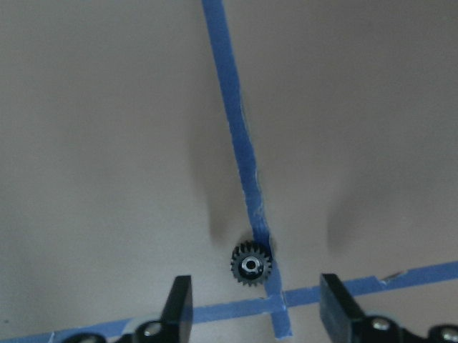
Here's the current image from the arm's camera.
Robot self-check: advance 30 mm in gripper direction; still short of the small black toothed gear located at (x=252, y=260)?

No.

In the wrist view, how should the gripper be shifted to sit in line with the small black toothed gear located at (x=252, y=260)? Roughly is fine.

1 mm to the left, 11 mm up.

